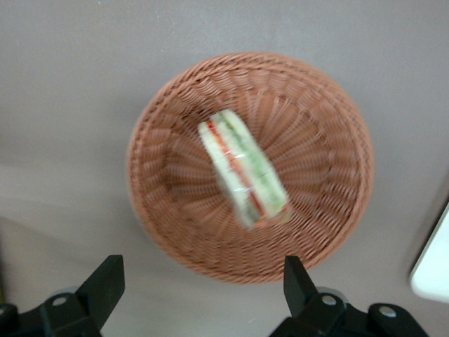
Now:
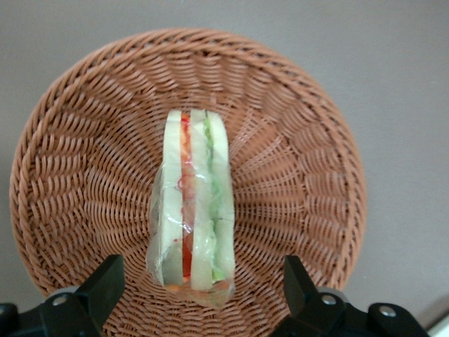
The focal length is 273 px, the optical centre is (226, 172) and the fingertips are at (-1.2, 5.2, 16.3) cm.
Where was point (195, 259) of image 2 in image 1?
[263, 203]
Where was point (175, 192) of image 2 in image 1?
[231, 173]
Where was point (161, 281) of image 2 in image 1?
[250, 223]
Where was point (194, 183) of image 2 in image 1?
[239, 162]
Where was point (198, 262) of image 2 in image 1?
[265, 203]
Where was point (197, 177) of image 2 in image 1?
[238, 158]
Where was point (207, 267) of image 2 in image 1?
[270, 204]
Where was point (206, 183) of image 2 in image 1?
[245, 158]
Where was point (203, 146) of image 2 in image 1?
[231, 137]
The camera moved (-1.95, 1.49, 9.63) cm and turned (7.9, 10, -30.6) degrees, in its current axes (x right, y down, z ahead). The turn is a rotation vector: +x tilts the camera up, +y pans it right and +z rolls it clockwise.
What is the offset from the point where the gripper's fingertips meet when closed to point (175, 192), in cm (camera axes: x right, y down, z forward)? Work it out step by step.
In image 1: (231, 173)
Lens distortion: small
Without the rotation = (231, 173) rotated by (-7.9, -10, 30.6) degrees = (174, 199)
Shift in y = 199 - 192 = 7 px, too small to triangulate
Estimated depth ≈ 17.7 cm
Right of the camera = (x - centre x) · depth / focal length = (175 - 226) · 17.7 / 273 = -3.3 cm
Down from the camera = (y - centre y) · depth / focal length = (192 - 172) · 17.7 / 273 = 1.3 cm
From the fingertips = (right, down, depth) - fingertips = (-3.3, 1.3, 17.7) - (-1.2, 5.2, 16.3) = (-2.1, -3.9, 1.4) cm
Would closing now pinch that exact spot? no
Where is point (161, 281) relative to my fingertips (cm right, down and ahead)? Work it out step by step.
In image 1: (250, 223)
Lens distortion: small
Without the rotation = (250, 223) rotated by (-7.9, -10, 30.6) degrees = (164, 255)
Shift in y = 255 - 281 = -26 px
Pixels from centre = 255 - 172 = 83 px
Depth = (focal length · move down - pixels from centre · move ahead) / shift = (273 · 1.49 - 83 · 9.63) / (-26) = (406.77 - 799.29) / (-26) = -392.52 / (-26) = 15.1 cm
Right of the camera = (x - centre x) · depth / focal length = (161 - 226) · 15.1 / 273 = -3.6 cm
Down from the camera = (y - centre y) · depth / focal length = (281 - 172) · 15.1 / 273 = 6.0 cm
From the fingertips = (right, down, depth) - fingertips = (-3.6, 6.0, 15.1) - (-1.2, 5.2, 16.3) = (-2.4, 0.8, -1.2) cm
Would closing now pinch that exact spot? maybe
